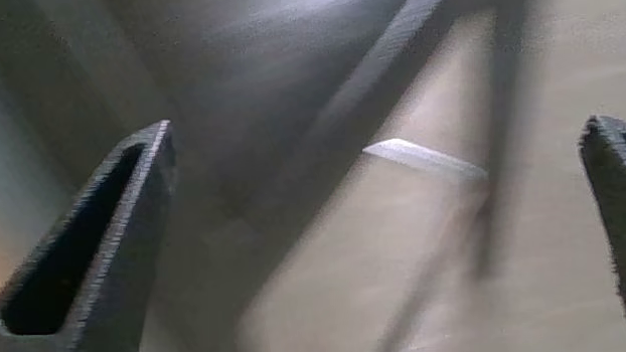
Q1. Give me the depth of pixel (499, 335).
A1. 777 millimetres

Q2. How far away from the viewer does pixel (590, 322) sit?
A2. 772 millimetres

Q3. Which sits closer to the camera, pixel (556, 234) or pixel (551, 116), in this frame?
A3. pixel (556, 234)

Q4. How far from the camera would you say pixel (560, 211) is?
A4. 879 millimetres

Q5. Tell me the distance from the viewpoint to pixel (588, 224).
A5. 857 millimetres

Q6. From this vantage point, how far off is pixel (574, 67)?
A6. 1052 millimetres

